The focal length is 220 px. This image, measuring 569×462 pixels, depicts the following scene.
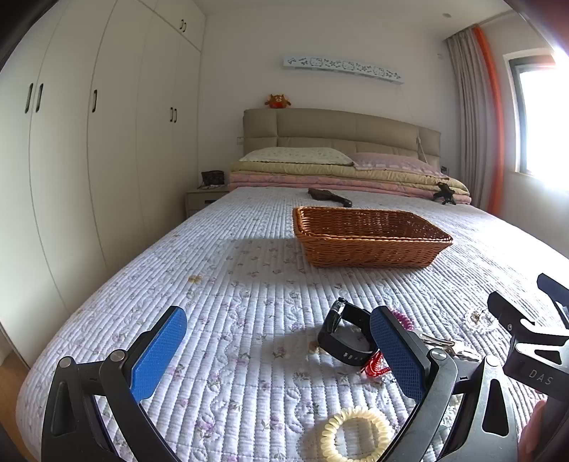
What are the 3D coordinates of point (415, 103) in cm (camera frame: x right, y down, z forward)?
(131.4, -130.3, 166.4)

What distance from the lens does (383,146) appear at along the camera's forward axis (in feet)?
5.598

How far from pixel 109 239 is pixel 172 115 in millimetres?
1080

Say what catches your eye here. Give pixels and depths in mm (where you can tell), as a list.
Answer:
- black watch (344, 336)
- cream coil hair tie (354, 438)
- brown wicker basket (371, 245): 302 mm

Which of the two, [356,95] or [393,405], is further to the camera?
[356,95]

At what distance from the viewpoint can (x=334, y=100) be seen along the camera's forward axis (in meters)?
1.738

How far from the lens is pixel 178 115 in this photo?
1.495 meters

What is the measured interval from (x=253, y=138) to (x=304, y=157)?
691 mm

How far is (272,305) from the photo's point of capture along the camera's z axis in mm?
254

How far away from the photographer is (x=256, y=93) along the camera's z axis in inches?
68.90

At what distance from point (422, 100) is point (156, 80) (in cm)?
238.0

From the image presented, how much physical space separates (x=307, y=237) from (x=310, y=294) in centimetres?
7.8

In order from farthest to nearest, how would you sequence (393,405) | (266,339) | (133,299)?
(133,299) → (266,339) → (393,405)

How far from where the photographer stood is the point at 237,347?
0.621 ft

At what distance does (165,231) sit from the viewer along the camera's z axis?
1.472 meters

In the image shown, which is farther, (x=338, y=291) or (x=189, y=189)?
(x=189, y=189)

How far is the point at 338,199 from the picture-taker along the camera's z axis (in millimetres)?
884

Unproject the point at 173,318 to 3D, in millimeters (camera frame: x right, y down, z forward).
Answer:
(-53, 41, 89)
